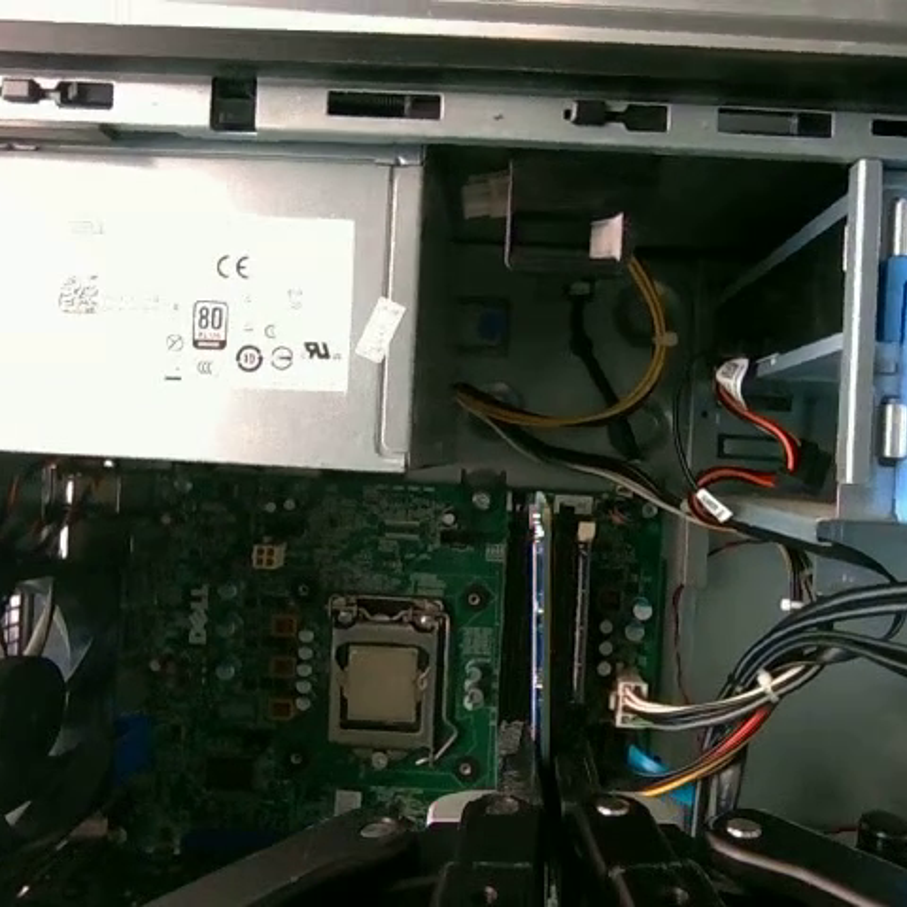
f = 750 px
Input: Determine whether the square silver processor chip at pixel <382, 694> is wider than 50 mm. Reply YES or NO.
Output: NO
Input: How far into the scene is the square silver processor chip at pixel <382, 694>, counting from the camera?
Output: 12.7 in
